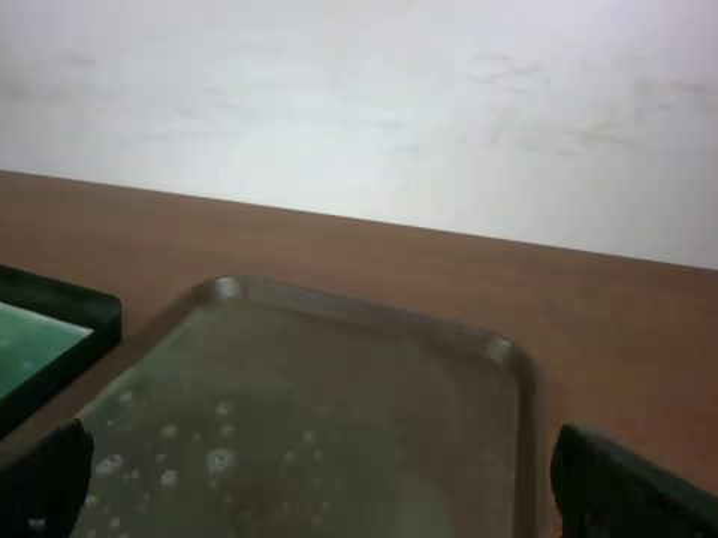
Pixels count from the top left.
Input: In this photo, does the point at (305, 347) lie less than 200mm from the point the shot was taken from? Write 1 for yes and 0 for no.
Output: 0
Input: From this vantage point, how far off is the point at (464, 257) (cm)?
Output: 57.4cm.
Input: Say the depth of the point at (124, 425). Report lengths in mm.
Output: 308mm.
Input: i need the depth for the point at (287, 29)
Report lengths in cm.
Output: 56.4cm.
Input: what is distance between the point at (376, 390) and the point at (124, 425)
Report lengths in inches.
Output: 6.9in.
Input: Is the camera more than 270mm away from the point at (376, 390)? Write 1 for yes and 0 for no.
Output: 1
